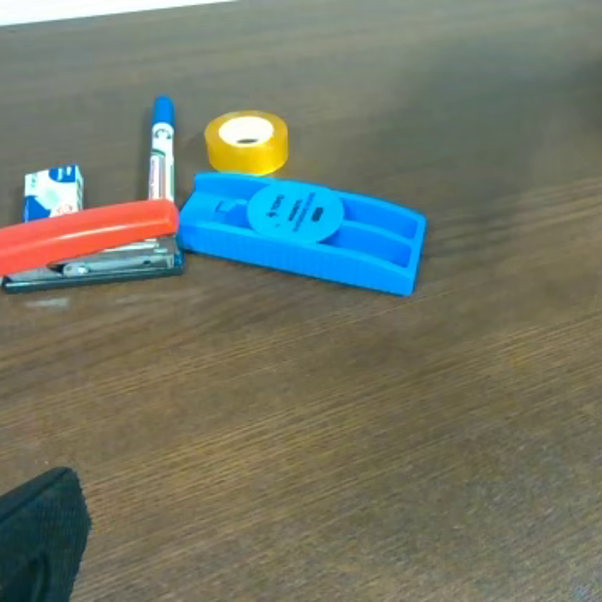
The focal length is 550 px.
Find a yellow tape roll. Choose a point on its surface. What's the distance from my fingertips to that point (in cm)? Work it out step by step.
Where the fingertips would meet: pixel (352, 495), depth ≈ 9.5 cm
Yellow tape roll: pixel (246, 134), depth ≈ 36.4 cm
Ahead = object depth − fingertip depth = 36.4 − 9.5 = 26.9 cm
Right of the fingertips ≈ -7.3 cm
Down from the fingertips ≈ -14.7 cm
Straight-line distance = √(ahead² + right² + down²) = √(26.9² + (-7.3)² + (-14.7)²) = 31.5 cm
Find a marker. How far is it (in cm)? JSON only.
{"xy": [161, 159], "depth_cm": 34.7}
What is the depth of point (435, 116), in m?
0.434
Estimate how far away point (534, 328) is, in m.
0.294
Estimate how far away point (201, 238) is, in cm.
29.4
